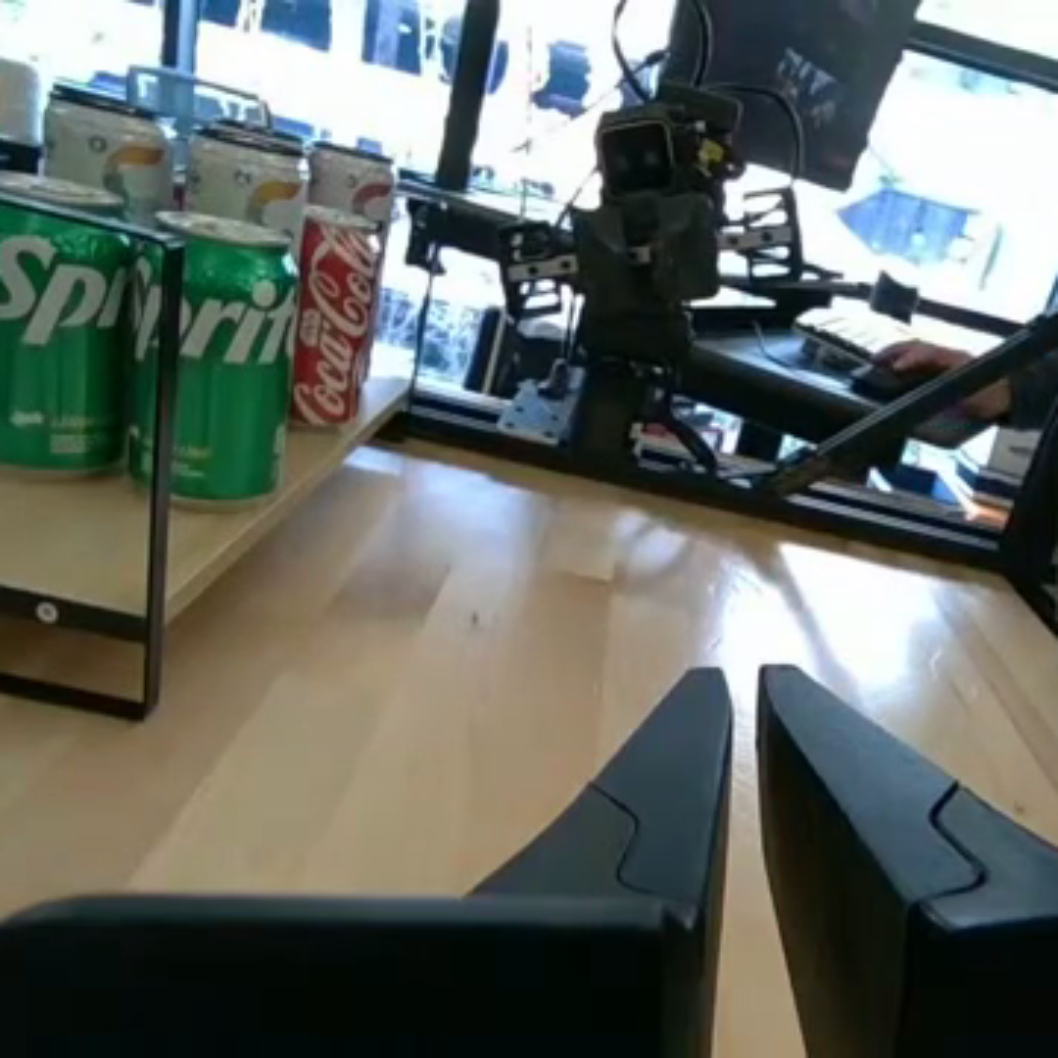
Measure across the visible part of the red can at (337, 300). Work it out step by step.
Real size ≈ 12.2 cm
Opposite edges: (331, 425), (342, 214)
Size in pixels = √((342 − 331)² + (425 − 214)²) = 211 px
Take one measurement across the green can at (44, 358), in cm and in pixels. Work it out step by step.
Real size ≈ 10.9 cm
Opposite edges: (44, 218), (44, 474)
Size in pixels = 474 − 218 = 256 px
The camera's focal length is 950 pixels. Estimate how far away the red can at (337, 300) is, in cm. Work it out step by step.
Depth = focal length × real size ÷ size in pixels = 950 × 12.2 ÷ 211 = 54.9 cm
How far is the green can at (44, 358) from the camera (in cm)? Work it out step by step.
Depth = focal length × real size ÷ size in pixels = 950 × 10.9 ÷ 256 = 40.4 cm
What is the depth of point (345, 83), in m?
3.254
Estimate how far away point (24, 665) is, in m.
0.361
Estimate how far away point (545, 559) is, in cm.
59.2
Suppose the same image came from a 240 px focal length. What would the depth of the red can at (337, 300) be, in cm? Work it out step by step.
Depth = focal length × real size ÷ size in pixels = 240 × 12.2 ÷ 211 = 13.9 cm
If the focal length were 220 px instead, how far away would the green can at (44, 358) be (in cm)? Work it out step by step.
Depth = focal length × real size ÷ size in pixels = 220 × 10.9 ÷ 256 = 9.4 cm
